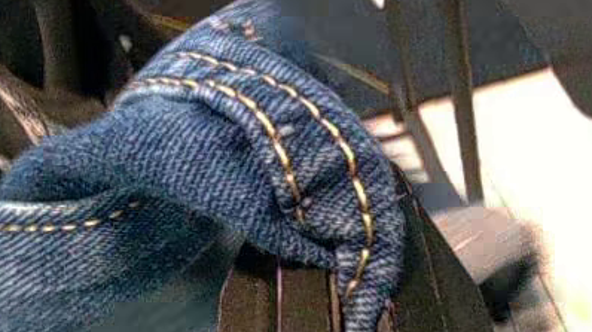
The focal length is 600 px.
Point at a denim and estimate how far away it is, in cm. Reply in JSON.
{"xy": [226, 133], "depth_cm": 7.4}
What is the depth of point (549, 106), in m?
0.964
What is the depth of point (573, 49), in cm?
100.2
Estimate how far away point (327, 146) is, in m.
0.074
